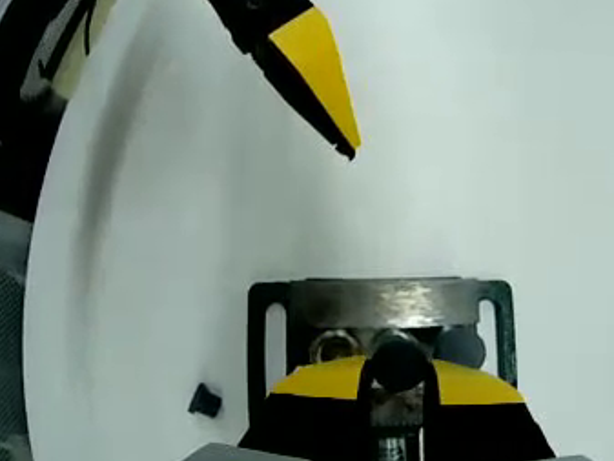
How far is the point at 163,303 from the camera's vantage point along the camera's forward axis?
0.211 meters

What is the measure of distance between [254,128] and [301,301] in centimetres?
12.1

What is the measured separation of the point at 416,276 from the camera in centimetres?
19.6

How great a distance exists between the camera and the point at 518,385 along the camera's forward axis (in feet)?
0.567

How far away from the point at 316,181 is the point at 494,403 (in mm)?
160

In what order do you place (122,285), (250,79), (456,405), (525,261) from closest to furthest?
(456,405) → (525,261) → (122,285) → (250,79)

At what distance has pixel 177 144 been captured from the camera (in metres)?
0.236

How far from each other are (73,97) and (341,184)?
0.770 feet

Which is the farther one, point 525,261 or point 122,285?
point 122,285

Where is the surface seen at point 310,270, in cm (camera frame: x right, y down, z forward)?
(0.2, 2.1, 20.5)

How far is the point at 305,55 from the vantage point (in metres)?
0.110

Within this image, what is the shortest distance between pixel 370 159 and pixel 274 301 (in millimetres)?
96

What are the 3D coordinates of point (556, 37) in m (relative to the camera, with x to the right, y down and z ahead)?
(0.186, -0.146, 0.221)

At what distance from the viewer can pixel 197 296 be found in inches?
8.25

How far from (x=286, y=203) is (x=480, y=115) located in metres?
0.129

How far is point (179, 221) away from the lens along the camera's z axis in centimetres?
22.2

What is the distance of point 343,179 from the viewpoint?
0.705 ft

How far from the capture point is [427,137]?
21.5cm

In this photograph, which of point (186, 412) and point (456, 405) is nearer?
point (456, 405)

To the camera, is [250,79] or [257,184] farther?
[250,79]

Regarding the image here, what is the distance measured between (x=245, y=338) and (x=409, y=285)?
3.74 inches

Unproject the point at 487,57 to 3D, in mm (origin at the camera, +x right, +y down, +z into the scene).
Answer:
(121, -118, 224)

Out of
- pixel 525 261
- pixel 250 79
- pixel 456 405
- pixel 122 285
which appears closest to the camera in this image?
pixel 456 405
